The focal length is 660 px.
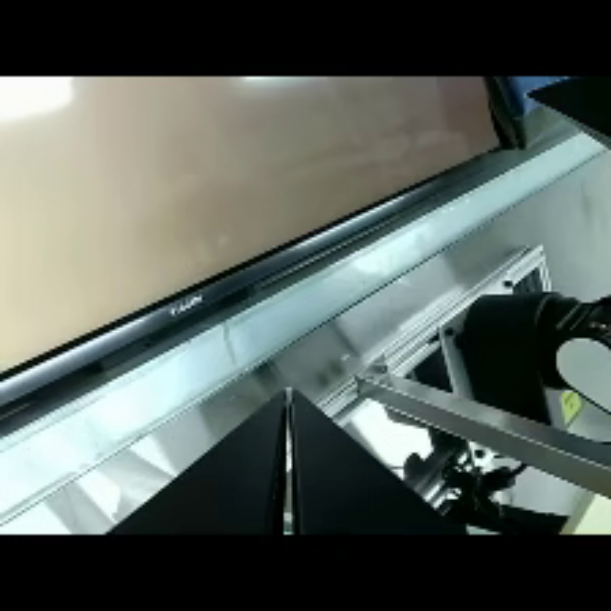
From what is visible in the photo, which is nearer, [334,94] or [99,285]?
[99,285]

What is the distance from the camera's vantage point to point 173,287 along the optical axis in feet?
1.36

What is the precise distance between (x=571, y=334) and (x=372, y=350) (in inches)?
6.65

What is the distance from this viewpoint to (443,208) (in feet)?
2.13

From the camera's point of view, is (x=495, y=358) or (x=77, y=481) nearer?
(x=77, y=481)

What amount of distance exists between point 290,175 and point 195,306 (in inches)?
5.41

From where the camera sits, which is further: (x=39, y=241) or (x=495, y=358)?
(x=495, y=358)

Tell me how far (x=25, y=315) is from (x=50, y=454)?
0.23 m

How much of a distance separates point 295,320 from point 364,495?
0.38 meters

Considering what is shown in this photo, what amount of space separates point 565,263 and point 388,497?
2.701ft

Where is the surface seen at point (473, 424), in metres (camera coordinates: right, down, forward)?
(0.117, 0.067, 0.407)

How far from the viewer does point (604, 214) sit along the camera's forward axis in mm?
956

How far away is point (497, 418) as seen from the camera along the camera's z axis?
1.315 feet

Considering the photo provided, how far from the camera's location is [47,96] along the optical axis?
0.36 m

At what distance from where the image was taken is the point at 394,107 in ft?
1.98

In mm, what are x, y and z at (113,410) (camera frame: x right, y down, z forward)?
(-102, 56, 388)

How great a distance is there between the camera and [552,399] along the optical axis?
59.7cm

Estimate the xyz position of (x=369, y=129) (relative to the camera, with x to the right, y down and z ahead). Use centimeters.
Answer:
(7.5, -16.5, 57.9)

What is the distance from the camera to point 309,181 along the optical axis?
51.7 centimetres

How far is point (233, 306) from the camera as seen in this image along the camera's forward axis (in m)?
0.46

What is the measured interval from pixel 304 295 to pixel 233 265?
0.07m
